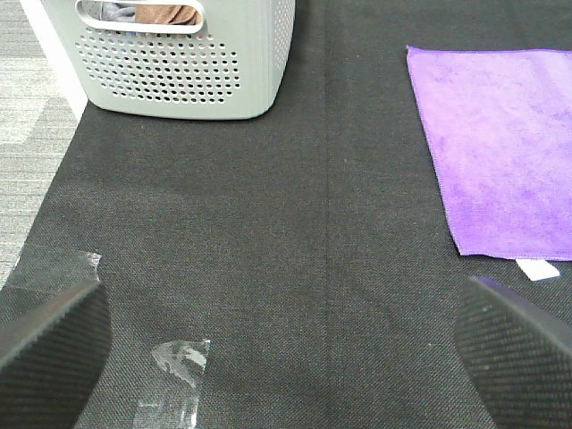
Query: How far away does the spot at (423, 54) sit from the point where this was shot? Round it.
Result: About 56 cm.
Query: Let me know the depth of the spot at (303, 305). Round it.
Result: About 35 cm.
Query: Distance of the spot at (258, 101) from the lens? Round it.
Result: About 47 cm.
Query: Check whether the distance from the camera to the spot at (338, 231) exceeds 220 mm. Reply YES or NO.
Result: YES.
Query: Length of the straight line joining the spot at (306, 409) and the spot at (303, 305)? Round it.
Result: About 8 cm.
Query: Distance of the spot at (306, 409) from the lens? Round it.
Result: About 31 cm.
